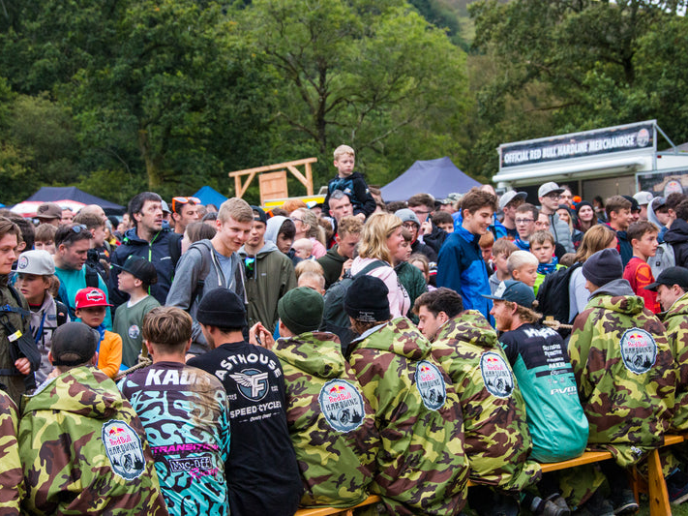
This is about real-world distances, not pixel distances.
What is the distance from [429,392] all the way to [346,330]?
120 cm

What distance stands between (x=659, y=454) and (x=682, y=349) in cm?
85

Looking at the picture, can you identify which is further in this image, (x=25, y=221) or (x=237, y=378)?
(x=25, y=221)

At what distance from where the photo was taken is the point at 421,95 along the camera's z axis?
3518 cm

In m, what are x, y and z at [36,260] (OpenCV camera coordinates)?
(-2.11, 0.02, 4.82)

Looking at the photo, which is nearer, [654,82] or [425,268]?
[425,268]

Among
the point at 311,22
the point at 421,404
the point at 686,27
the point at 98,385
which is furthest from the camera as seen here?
the point at 311,22

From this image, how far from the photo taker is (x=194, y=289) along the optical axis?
5.08 m

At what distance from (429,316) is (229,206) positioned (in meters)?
1.69

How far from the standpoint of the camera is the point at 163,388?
364cm

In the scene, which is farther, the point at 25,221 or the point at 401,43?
the point at 401,43

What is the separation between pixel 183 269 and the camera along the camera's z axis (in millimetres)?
5016

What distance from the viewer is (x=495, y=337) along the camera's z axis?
15.8ft

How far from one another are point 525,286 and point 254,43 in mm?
28984

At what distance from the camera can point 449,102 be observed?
3552 centimetres

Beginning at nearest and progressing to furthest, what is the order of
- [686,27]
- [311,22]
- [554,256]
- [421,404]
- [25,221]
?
[421,404], [25,221], [554,256], [686,27], [311,22]

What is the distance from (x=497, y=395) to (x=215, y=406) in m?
2.00

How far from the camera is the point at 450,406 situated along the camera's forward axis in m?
4.50

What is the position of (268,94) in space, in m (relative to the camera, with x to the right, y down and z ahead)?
(-3.34, -7.25, 31.00)

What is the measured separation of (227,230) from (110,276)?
1.93m

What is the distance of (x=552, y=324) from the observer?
5.48 meters

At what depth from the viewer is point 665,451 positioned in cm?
557

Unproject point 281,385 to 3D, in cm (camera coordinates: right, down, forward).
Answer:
(-36, 73, 400)
